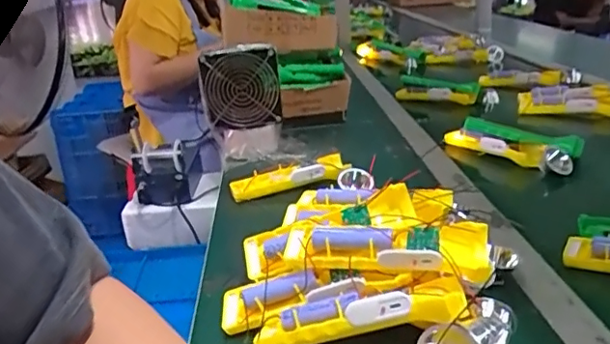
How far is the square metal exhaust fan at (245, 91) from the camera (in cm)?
86.3
